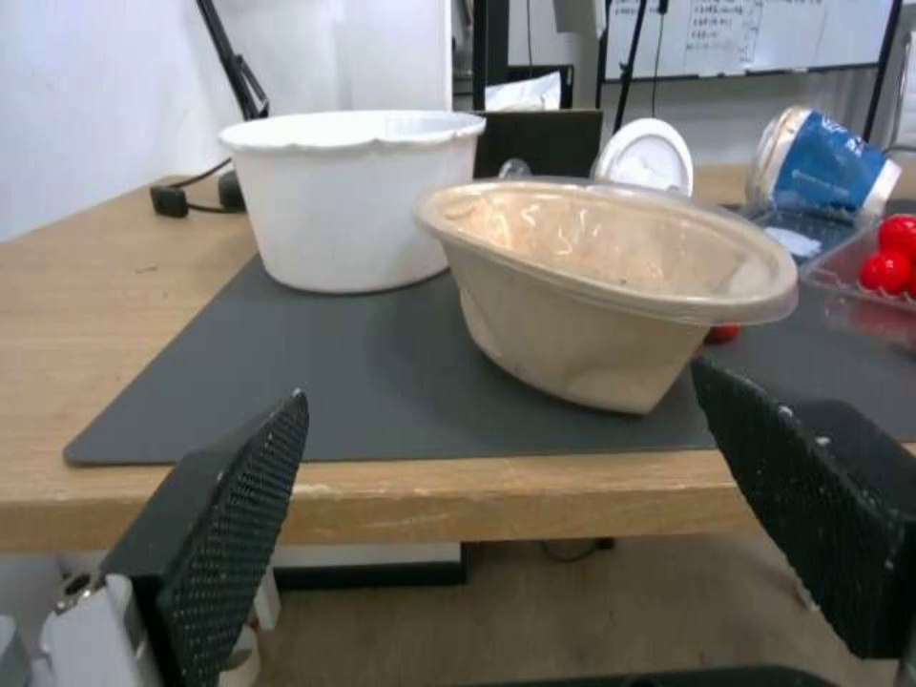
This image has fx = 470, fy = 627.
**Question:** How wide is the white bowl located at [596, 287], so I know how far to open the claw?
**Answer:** 14.1 centimeters

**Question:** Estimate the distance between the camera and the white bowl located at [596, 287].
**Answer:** 18.5 centimeters

